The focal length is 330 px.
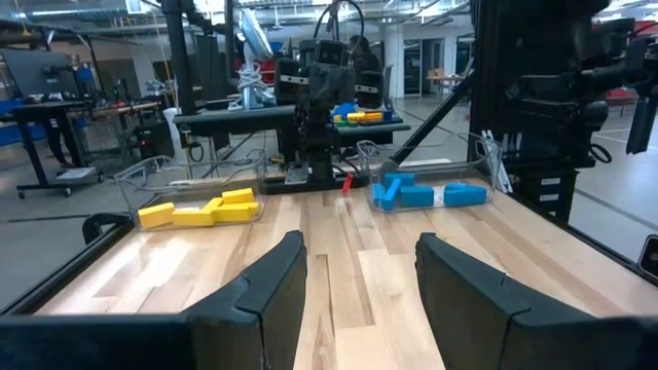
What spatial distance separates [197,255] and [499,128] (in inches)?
26.80

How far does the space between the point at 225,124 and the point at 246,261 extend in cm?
72.6

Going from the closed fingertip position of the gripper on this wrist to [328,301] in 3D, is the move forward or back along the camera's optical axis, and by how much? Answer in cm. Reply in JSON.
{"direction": "forward", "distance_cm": 27.6}

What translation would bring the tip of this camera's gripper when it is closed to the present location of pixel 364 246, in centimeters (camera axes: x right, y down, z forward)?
(3.9, 6.8, 39.4)

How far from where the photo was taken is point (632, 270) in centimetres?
39.5

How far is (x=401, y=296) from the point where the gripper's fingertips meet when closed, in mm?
305

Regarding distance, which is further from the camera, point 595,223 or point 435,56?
point 435,56

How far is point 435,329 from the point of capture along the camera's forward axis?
0.089 meters

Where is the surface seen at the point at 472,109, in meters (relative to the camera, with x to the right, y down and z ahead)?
(0.311, -0.174, 0.733)

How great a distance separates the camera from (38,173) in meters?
3.960

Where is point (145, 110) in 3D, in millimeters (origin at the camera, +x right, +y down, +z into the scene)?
(-2740, -1142, 4858)

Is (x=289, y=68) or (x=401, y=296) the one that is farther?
(x=289, y=68)

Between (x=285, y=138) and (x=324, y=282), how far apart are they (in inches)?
30.25

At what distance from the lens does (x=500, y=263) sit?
1.421 ft

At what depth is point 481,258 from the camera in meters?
0.447

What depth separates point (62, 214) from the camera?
3.226 m

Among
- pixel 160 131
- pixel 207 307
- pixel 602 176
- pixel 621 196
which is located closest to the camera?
pixel 207 307

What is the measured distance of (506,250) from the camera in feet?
1.516

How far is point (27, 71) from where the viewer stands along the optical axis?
3513 millimetres

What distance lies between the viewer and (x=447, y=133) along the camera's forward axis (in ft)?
2.829

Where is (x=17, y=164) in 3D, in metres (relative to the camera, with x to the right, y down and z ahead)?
(-4.626, -0.342, 4.856)

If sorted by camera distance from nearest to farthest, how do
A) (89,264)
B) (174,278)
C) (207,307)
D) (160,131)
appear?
1. (207,307)
2. (174,278)
3. (89,264)
4. (160,131)

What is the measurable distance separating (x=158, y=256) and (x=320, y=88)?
0.365 metres

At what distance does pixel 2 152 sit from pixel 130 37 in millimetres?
2554

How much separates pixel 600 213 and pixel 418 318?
9.548 ft

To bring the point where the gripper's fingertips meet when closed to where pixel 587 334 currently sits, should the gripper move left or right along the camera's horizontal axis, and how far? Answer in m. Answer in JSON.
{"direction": "right", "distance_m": 0.023}

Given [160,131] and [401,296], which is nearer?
[401,296]
